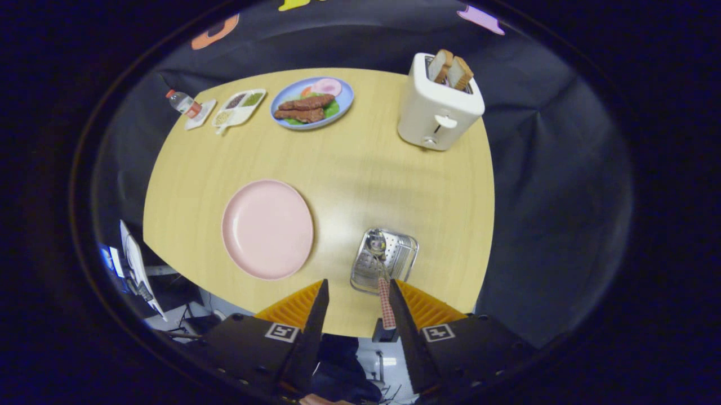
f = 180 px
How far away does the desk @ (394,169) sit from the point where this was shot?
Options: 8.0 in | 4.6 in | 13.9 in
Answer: 13.9 in
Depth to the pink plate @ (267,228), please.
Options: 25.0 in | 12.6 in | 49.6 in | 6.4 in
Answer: 12.6 in
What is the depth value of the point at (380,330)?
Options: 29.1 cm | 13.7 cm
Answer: 29.1 cm
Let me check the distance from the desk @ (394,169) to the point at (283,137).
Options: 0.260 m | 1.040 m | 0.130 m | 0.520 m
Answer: 0.260 m
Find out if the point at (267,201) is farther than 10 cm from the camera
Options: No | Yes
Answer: Yes
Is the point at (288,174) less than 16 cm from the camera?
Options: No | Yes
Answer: No
